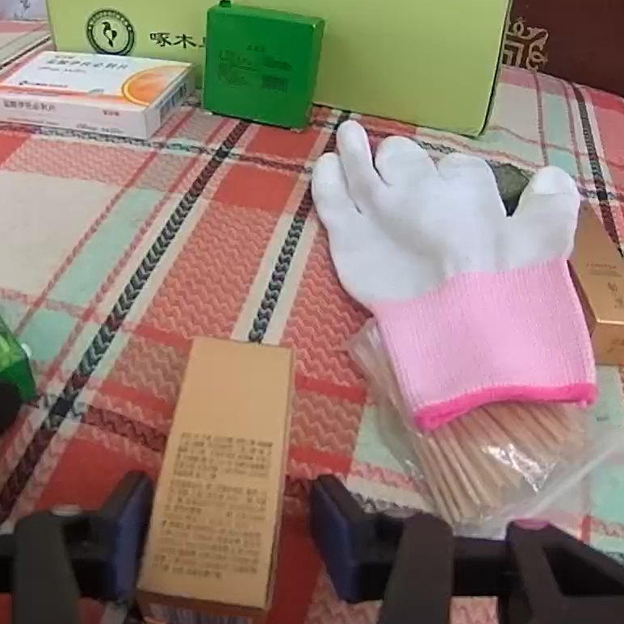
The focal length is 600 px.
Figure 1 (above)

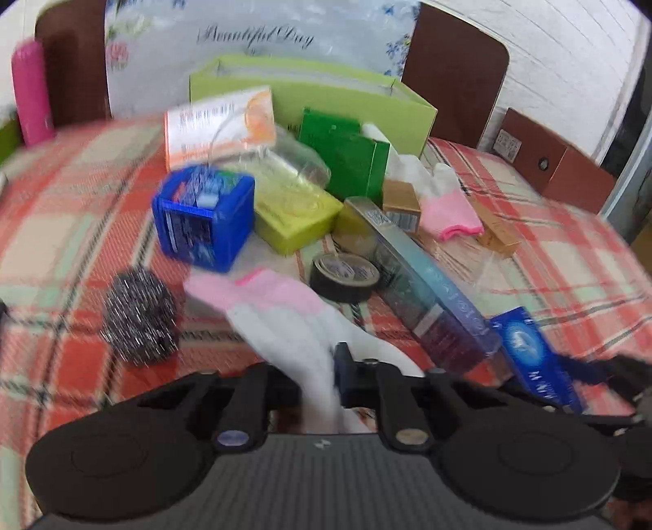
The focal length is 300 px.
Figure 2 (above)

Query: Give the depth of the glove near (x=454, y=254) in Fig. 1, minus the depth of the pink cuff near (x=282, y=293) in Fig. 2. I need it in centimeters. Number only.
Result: 3.4
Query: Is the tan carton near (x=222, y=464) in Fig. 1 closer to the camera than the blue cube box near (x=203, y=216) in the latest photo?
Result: yes
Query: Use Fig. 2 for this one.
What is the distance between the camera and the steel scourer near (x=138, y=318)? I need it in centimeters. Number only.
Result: 12.3
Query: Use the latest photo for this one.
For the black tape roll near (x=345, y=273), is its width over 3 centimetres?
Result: yes
